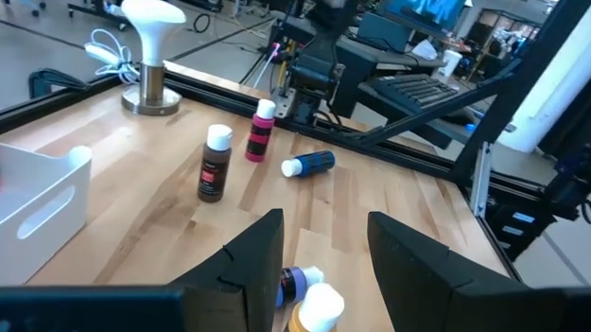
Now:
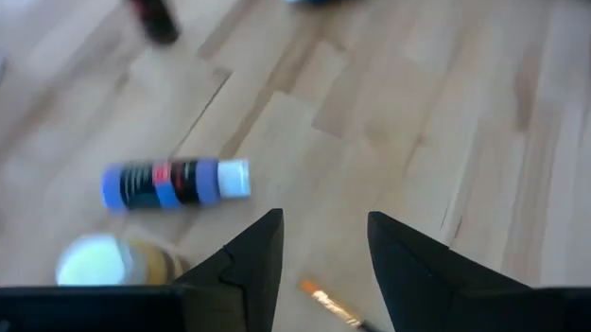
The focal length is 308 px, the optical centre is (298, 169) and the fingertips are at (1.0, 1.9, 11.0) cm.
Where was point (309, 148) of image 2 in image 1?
[337, 261]
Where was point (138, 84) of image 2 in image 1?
[204, 227]
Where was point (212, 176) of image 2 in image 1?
[303, 278]
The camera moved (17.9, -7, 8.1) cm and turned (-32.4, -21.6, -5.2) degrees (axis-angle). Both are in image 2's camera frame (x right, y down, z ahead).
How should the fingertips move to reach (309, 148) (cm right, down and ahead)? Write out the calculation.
In image 1: (337, 261)
Lens distortion: small
Corrected for the turn = (337, 261) rotated by (32.4, 21.6, 5.2) degrees = (468, 90)
Parallax in x = 468 - 309 = 159 px
Pixels from centre = 468 - 298 = 170 px
Depth = (focal length * move right - pixels from centre * move ahead) / parallax = (308 * 17.9 - 170 * 8.1) / 159 = (5513.2 - 1377) / 159 = 4136.2 / 159 = 26.0 cm
Right of the camera = (x - centre x) * depth / focal length = (309 - 298) * 26.0 / 308 = 0.9 cm
Down from the camera = (y - centre y) * depth / focal length = (148 - 169) * 26.0 / 308 = -1.8 cm
From the fingertips = (right, down, depth) - fingertips = (0.9, -1.8, 26.0) - (1.0, 1.9, 11.0) = (-0.1, -3.7, 15.0) cm
Is that point where the fingertips would close? no
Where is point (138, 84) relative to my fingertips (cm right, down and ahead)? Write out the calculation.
In image 1: (204, 227)
Lens distortion: small
Corrected for the turn = (204, 227) rotated by (32.4, 21.6, 5.2) degrees = (327, 42)
Parallax in x = 327 - 138 = 189 px
Pixels from centre = 327 - 298 = 29 px
Depth = (focal length * move right - pixels from centre * move ahead) / parallax = (308 * 17.9 - 29 * 8.1) / 189 = (5513.2 - 234.9) / 189 = 5278.3 / 189 = 27.9 cm
Right of the camera ≈ -14.7 cm
Down from the camera ≈ -7.8 cm
From the fingertips = (right, down, depth) - fingertips = (-14.7, -7.8, 27.9) - (1.0, 1.9, 11.0) = (-15.7, -9.7, 16.9) cm
Is that point where the fingertips would close? no
